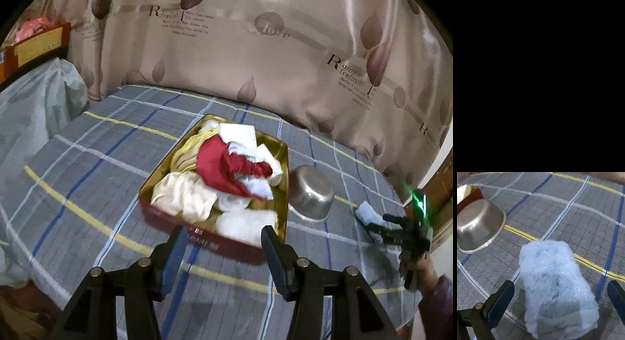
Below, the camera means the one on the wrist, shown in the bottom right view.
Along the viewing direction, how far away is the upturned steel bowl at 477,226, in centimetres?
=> About 16.7 centimetres.
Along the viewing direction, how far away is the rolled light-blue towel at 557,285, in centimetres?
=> About 10.5 centimetres.
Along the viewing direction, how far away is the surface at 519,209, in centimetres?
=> About 22.1 centimetres.
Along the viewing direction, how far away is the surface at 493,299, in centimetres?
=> About 8.0 centimetres.
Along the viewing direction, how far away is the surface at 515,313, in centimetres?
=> About 12.4 centimetres.
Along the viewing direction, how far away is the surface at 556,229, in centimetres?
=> About 18.4 centimetres.
